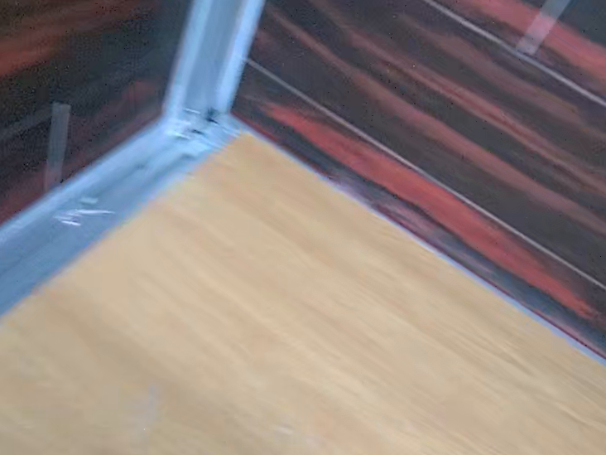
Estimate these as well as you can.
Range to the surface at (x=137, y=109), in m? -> 0.511 metres or so.
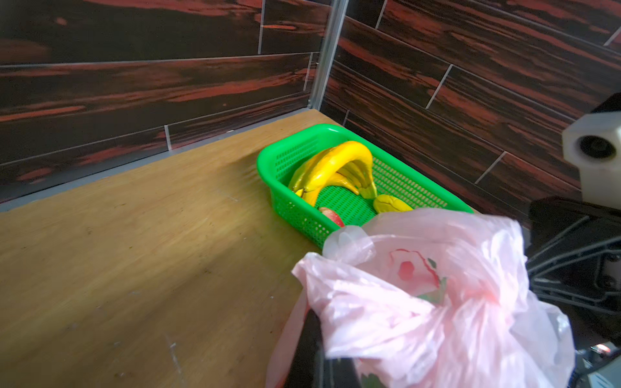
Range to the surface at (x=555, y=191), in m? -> 0.532 metres or so.
